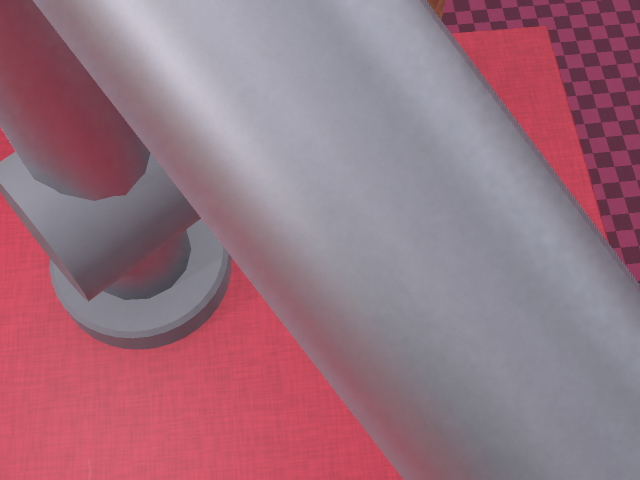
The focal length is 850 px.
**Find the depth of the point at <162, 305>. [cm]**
Approximately 66.1 cm.

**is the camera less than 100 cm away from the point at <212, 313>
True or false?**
True.

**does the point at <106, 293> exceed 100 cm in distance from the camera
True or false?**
False.

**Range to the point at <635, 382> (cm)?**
Approximately 19.8 cm.

